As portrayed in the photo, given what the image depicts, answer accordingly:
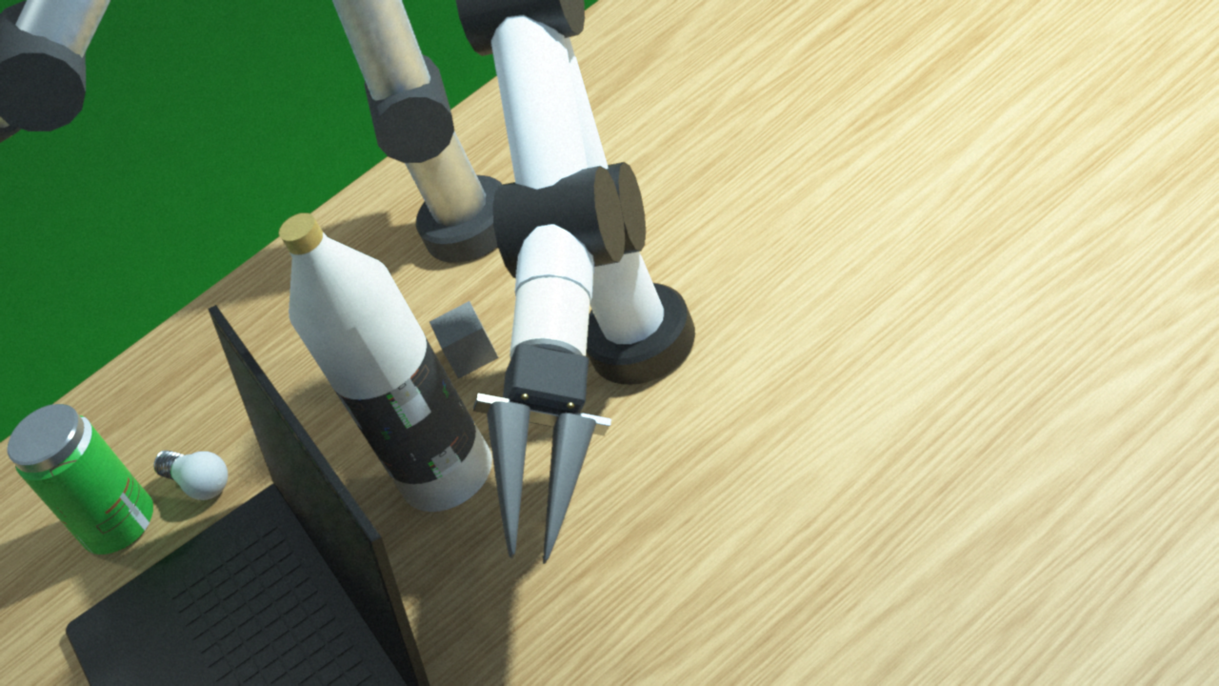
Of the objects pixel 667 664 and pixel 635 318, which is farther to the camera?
pixel 635 318

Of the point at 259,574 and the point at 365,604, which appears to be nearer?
the point at 365,604

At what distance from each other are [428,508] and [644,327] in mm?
248

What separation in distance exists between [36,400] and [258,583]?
1768 mm

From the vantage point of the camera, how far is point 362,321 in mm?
1356

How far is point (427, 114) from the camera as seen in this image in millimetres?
1613

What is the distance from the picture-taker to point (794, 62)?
1.787m

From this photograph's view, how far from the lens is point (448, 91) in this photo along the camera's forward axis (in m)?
3.367

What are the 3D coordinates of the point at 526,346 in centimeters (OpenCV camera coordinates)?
(-6.1, 0.2, 125.5)

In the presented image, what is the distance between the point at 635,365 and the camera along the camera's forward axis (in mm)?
1522

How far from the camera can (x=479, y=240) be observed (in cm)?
171.4

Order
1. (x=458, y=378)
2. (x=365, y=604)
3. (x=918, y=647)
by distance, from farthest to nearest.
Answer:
(x=458, y=378) > (x=365, y=604) > (x=918, y=647)

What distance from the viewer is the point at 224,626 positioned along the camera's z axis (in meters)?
1.486

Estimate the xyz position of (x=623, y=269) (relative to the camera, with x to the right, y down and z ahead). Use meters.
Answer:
(0.012, -0.063, 1.475)

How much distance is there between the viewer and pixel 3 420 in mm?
3106

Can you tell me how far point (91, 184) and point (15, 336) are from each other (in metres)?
0.422

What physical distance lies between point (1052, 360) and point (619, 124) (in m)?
0.582
